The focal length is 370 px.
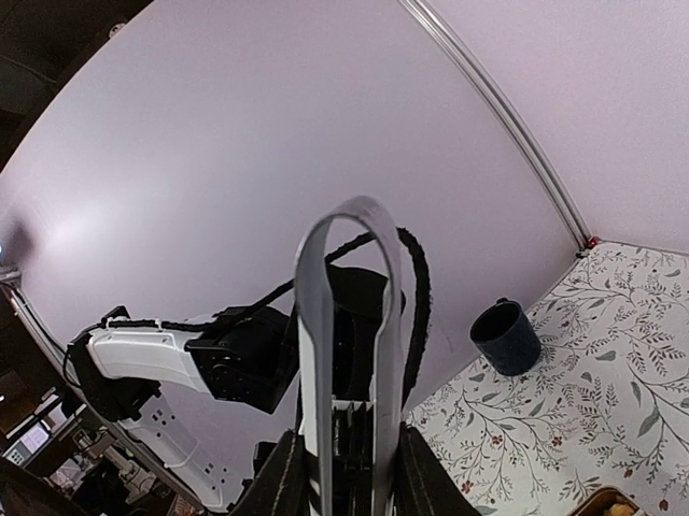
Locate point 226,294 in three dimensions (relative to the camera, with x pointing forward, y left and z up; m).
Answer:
(0.629, 0.211, -0.067)

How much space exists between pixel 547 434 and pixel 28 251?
0.981 m

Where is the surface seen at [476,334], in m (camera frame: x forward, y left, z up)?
(0.532, -0.201, -0.121)

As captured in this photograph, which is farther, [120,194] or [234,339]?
[120,194]

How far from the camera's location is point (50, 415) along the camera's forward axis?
2.697 metres

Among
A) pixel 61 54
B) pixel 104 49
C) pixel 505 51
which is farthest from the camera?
pixel 61 54

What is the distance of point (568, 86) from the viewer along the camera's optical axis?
436 millimetres

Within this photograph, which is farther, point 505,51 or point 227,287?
point 227,287

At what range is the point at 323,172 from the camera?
2.021 ft

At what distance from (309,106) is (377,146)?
138mm

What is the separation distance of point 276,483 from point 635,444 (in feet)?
1.299

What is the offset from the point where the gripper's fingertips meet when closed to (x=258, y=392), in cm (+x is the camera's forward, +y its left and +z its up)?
(16.9, 6.7, -5.2)

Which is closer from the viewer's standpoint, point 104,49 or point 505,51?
point 505,51

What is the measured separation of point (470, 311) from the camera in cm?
66.5

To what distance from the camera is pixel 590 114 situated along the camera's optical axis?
435 mm

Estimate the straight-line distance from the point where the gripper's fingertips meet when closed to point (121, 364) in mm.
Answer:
346

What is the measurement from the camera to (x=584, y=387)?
14.90 inches

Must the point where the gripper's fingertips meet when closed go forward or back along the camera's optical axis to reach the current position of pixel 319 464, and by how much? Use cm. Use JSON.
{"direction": "back", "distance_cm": 1.8}

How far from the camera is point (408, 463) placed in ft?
0.238

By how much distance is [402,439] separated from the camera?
3.27 inches

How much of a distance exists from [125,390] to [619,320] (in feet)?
2.163

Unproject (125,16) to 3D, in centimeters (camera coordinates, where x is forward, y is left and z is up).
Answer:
(185.8, 153.3, 167.1)

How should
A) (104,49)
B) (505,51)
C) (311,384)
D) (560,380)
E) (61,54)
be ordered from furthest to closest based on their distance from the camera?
(61,54) → (104,49) → (505,51) → (560,380) → (311,384)

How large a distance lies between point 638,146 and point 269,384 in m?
0.545

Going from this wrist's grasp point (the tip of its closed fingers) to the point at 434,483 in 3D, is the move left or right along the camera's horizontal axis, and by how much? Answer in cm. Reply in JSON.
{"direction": "right", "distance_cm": 1.7}

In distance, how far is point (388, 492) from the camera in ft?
0.246

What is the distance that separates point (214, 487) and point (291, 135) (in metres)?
0.568
